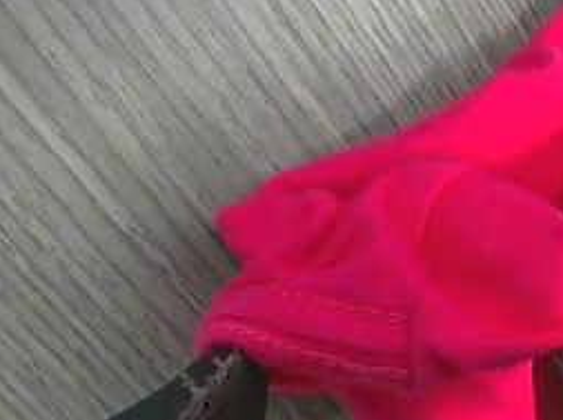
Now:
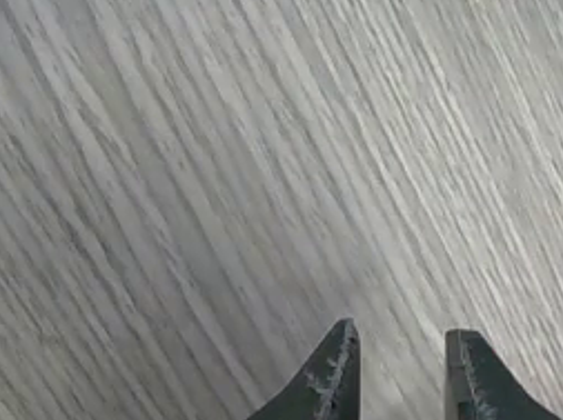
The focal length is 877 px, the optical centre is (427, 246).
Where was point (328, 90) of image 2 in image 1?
out of view
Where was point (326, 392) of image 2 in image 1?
on the gripper
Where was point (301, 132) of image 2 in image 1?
out of view
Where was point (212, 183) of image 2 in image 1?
out of view
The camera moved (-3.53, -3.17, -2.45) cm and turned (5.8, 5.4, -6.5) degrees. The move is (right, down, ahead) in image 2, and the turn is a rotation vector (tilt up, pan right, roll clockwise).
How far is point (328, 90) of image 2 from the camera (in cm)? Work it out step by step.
Match in image 1: out of view, so can't triangulate
Estimated depth ≈ 16.9 cm
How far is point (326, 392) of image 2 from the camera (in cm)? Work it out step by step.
Match in image 1: it moves with the camera, so can't triangulate
Estimated depth ≈ 11.3 cm
